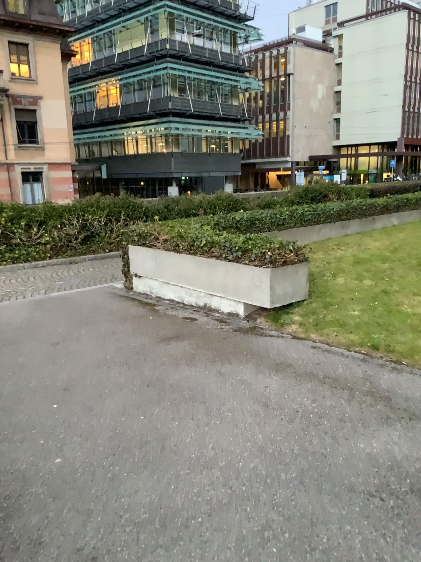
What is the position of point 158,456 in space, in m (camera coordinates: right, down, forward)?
(-0.28, 0.98, 2.50)

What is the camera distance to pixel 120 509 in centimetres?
211

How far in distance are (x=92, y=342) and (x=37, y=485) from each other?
218 centimetres

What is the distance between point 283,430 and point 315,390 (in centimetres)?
57

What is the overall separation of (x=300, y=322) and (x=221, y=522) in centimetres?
282

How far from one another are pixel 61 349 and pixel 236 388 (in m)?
1.87

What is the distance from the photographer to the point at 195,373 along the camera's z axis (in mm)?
3592

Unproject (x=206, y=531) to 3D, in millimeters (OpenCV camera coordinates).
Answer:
(-15, 1080, 1962)

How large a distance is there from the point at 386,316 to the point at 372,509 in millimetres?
2682

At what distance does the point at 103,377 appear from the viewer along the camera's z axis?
3.60 m

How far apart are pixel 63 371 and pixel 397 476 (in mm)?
2595

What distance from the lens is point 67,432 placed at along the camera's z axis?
2.81 meters

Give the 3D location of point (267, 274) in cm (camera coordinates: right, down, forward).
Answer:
(61, 0, 494)

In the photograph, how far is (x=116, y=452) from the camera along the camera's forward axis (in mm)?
2562

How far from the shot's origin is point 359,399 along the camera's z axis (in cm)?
302

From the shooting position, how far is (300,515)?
6.63ft

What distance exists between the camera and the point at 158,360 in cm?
390

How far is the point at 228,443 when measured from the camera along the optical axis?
260cm
